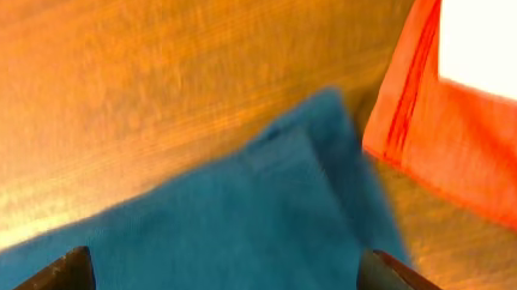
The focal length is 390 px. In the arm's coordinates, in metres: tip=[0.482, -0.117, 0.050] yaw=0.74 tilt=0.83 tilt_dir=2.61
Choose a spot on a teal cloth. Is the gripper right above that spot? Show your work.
Teal cloth: at (227, 253)
Spot straight below the gripper: (282, 267)
Gap right in the picture ≈ -0.022 m
Gap up in the picture ≈ 0.005 m
Picture right, in the arm's axes = (cos(yaw), sin(yaw)) = (cos(0.74), sin(0.74)) = (0.738, 0.674)
Picture up, in the arm's axes = (-sin(yaw), cos(yaw)) = (-0.674, 0.738)
Move = gap right × picture right + gap up × picture up = -0.022 × (0.738, 0.674) + 0.005 × (-0.674, 0.738) = (-0.020, -0.011) m
New position = tip + move = (0.482, -0.117) + (-0.020, -0.011) = (0.462, -0.128) m
Length of the move = √((-0.020)² + (-0.011)²) = 0.023 m
Lined up (within 0.02 m)? 0.023 ≥ 0.02, so no
